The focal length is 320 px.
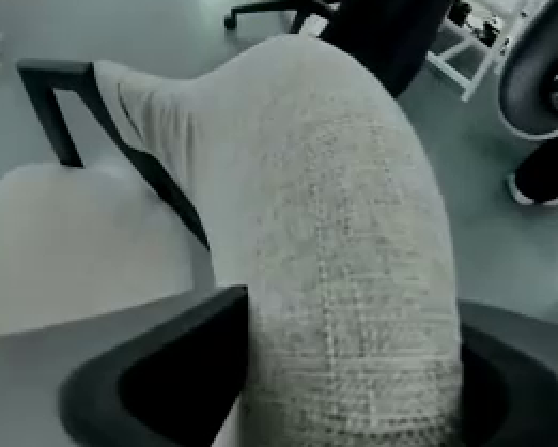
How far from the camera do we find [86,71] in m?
0.291

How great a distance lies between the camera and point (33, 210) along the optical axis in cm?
36.0

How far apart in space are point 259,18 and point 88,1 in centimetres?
99.8

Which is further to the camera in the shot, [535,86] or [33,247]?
[535,86]

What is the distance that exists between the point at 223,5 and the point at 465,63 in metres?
1.244

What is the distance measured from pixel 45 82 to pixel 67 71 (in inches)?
1.41

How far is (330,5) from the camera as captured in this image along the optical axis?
116.4 centimetres

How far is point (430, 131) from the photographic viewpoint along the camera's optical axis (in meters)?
1.111

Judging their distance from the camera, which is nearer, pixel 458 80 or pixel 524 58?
pixel 524 58

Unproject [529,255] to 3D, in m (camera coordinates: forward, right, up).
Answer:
(0.925, 0.824, -0.150)

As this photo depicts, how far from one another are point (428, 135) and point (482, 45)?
24.37 inches

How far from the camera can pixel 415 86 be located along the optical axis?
121.4 cm

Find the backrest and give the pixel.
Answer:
[338,240]

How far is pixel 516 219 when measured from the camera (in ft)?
3.201

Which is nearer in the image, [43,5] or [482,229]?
[482,229]

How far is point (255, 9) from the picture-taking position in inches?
47.18

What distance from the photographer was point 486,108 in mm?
1185

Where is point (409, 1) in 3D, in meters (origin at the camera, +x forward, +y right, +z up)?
(0.428, 0.217, 0.366)
